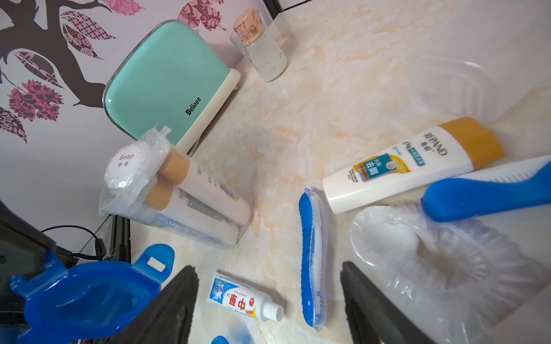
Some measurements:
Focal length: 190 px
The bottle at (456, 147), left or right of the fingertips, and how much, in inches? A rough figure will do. 5 in right
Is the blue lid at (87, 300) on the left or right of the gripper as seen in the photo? left
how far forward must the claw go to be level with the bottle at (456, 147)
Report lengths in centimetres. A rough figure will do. 7 cm
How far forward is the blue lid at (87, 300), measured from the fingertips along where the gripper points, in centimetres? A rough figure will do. 2 cm
